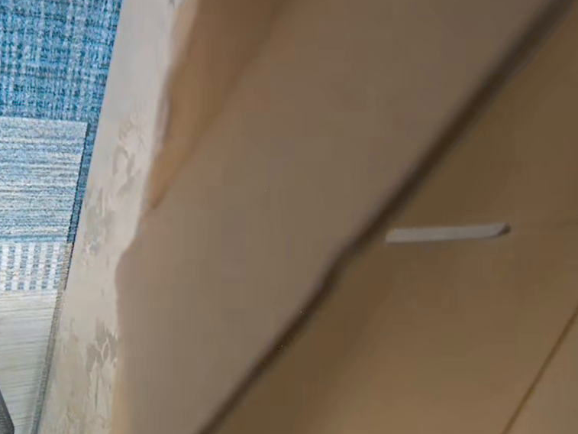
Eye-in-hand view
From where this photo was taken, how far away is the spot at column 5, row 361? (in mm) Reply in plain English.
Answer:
In camera coordinates, the spot at column 5, row 361 has a depth of 563 mm.
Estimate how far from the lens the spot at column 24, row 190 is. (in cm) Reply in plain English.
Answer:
In this image, the depth of the spot at column 24, row 190 is roughly 46.1 cm.
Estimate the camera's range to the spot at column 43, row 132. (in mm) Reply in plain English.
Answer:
The range from the camera to the spot at column 43, row 132 is 442 mm.
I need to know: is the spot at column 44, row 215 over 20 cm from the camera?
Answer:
yes
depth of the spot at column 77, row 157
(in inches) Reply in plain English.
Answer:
Looking through the camera, the spot at column 77, row 157 is about 18.8 in away.
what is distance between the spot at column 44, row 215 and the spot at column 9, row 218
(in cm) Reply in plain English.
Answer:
A straight line from the spot at column 44, row 215 to the spot at column 9, row 218 would be 3.5 cm long.
